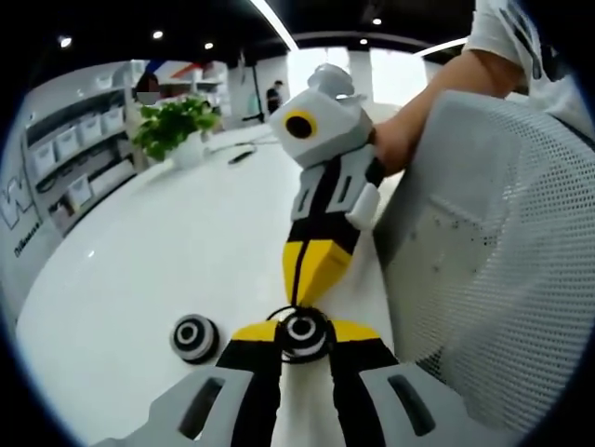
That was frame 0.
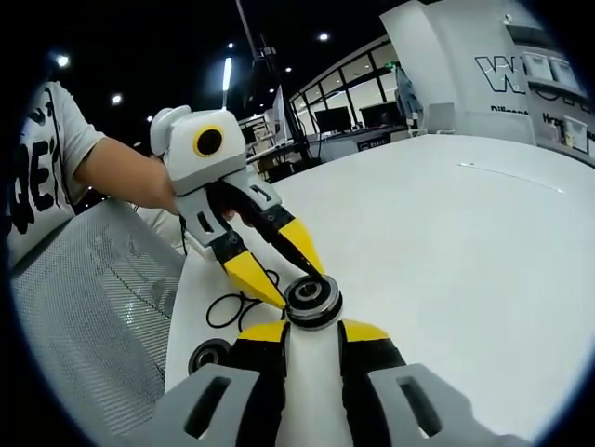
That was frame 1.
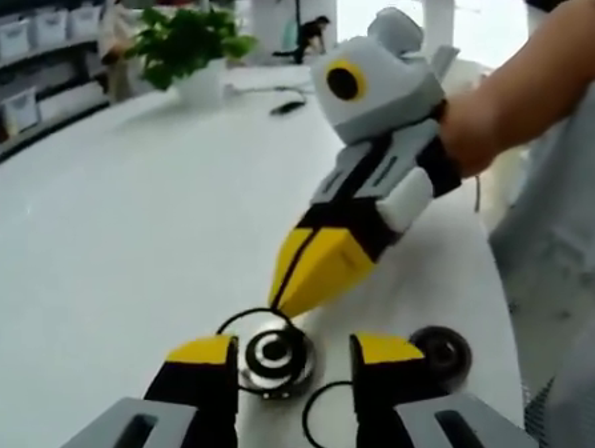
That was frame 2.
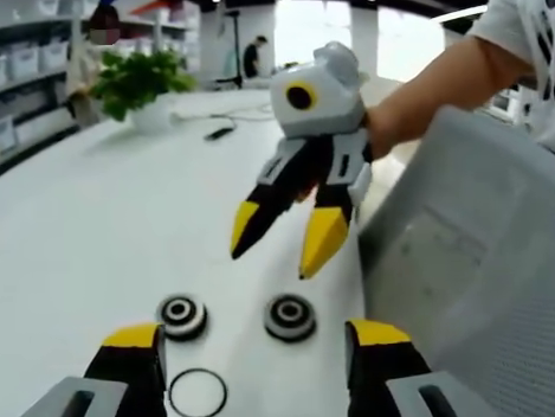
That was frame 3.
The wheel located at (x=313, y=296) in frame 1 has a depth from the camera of 128 millimetres.
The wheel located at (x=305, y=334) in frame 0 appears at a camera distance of 115 millimetres.
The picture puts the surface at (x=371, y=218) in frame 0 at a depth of 133 millimetres.
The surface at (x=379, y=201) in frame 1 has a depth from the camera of 277 millimetres.
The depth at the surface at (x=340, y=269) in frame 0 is 130 millimetres.
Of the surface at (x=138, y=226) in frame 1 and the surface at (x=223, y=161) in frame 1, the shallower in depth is the surface at (x=223, y=161) in frame 1.
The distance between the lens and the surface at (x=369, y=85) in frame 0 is 3636 millimetres.
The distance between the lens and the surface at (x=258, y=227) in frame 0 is 260 millimetres.
